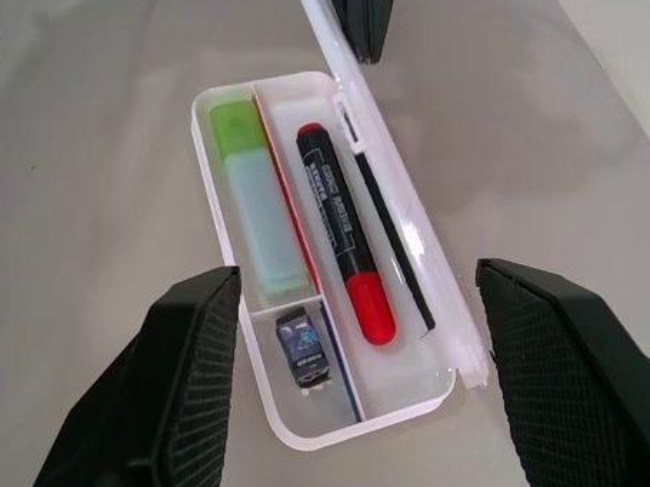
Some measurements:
Query: Range to the spot at pixel x=352, y=446? Report lengths in m. Reply in plain English.
Result: Along the camera's viewing axis, the spot at pixel x=352, y=446 is 0.252 m out.
Query: The spot at pixel x=453, y=409 or the spot at pixel x=209, y=420, which one's closer? Reply in plain English.
Result: Comparing the spot at pixel x=209, y=420 and the spot at pixel x=453, y=409, the smaller distance from the camera belongs to the spot at pixel x=209, y=420.
Query: Is the spot at pixel x=3, y=463 more remote from the camera than the spot at pixel x=445, y=123? Return a boolean.
Result: false
Query: distance from camera to the spot at pixel x=102, y=240? Report lengths in m. Reply in plain English.
Result: From the lens, the spot at pixel x=102, y=240 is about 0.280 m away.
Query: In this photo, does the spot at pixel x=62, y=264 lie less than 0.2 m from the point the shot was taken from? Return a boolean.
Result: false
Query: What's the spatial distance between the spot at pixel x=352, y=446 and the spot at pixel x=445, y=123? Report lengths in m. Reply in plain English.
Result: The straight-line distance between the spot at pixel x=352, y=446 and the spot at pixel x=445, y=123 is 0.190 m.
Query: Tell me the distance between the spot at pixel x=102, y=240 and the spot at pixel x=62, y=264. Report lengths in m. Reply in plain English.
Result: Between the spot at pixel x=102, y=240 and the spot at pixel x=62, y=264, the distance is 0.022 m.
Query: Taking depth into account, what's the distance between the spot at pixel x=3, y=463 and the spot at pixel x=209, y=420? Report lengths in m. Reply in plain English.
Result: In the real scene, the spot at pixel x=3, y=463 and the spot at pixel x=209, y=420 are separated by 0.209 m, point to point.
